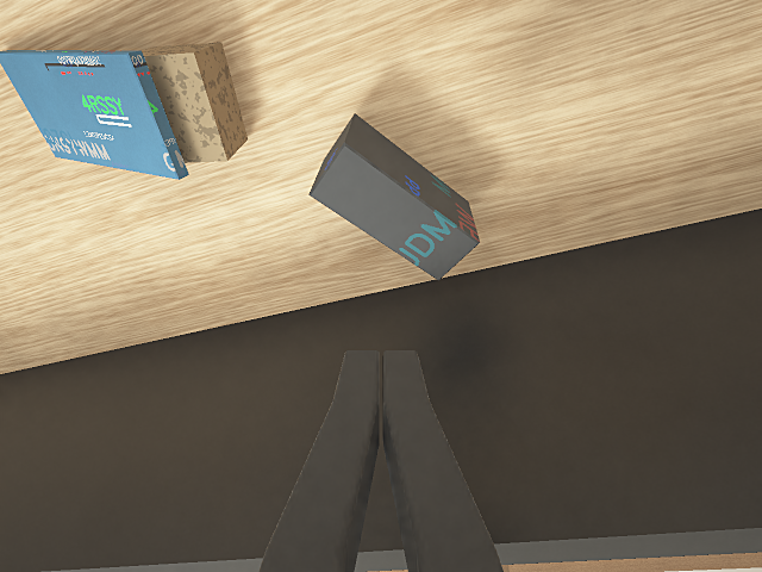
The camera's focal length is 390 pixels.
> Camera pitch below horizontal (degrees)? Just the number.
51
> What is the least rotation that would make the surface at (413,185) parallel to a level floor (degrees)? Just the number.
89
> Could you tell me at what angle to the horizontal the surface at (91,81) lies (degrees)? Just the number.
23
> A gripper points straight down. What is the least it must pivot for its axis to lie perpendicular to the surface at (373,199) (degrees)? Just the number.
0
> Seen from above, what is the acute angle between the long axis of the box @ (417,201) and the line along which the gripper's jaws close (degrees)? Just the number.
37
